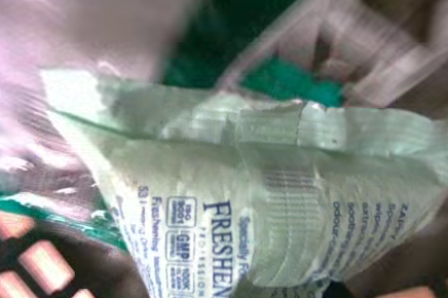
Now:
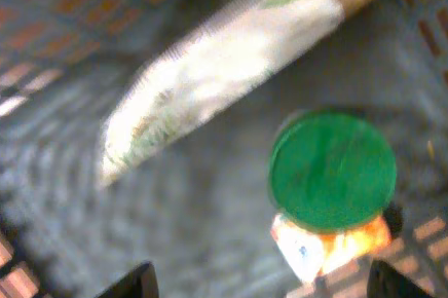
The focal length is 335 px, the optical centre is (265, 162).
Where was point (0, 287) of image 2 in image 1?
out of view
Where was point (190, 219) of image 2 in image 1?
hidden
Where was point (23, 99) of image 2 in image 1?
out of view
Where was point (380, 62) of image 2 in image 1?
out of view
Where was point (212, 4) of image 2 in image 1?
out of view
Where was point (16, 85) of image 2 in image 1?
out of view
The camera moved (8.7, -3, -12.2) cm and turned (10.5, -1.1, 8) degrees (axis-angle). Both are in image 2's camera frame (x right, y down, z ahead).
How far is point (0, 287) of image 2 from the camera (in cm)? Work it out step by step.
Same point in image 1: out of view, so can't triangulate
Estimated depth ≈ 26.2 cm
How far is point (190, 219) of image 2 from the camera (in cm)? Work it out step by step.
Same point in image 1: hidden, so can't triangulate
Estimated depth ≈ 27.3 cm
